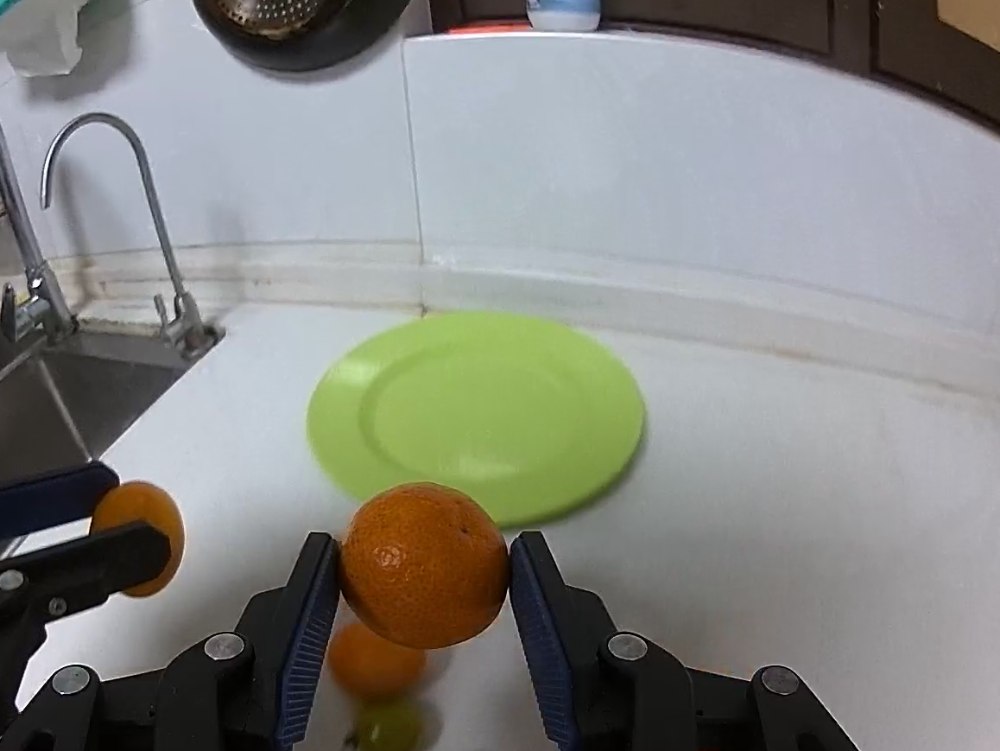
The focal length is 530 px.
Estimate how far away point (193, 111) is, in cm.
44.7
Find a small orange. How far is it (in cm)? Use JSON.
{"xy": [423, 558], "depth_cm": 10.8}
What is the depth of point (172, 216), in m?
0.537
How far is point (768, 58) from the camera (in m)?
0.269
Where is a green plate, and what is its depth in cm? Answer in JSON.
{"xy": [509, 410], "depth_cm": 35.4}
